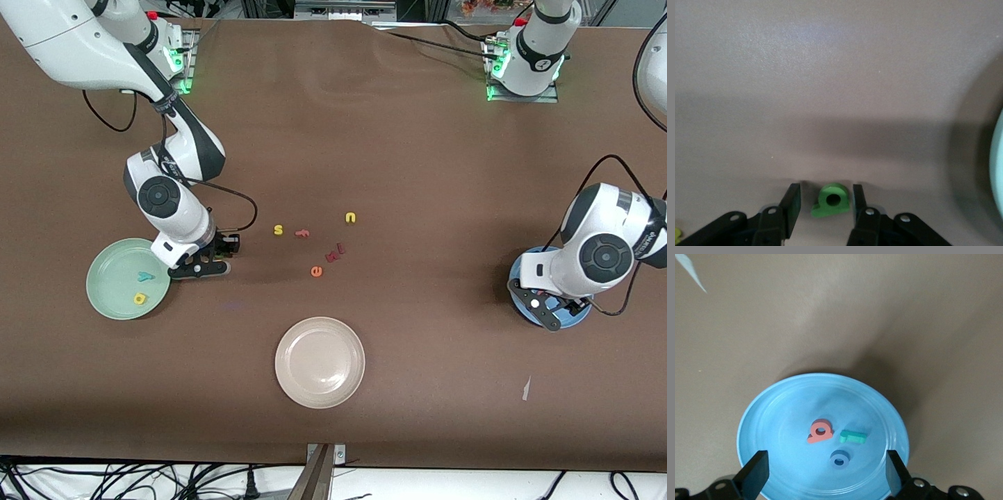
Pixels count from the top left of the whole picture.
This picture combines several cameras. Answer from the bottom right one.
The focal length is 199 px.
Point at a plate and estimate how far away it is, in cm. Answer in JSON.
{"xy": [767, 408], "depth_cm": 22.6}
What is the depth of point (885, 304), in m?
0.20
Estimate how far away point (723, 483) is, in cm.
10.4
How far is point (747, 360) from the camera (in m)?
0.22
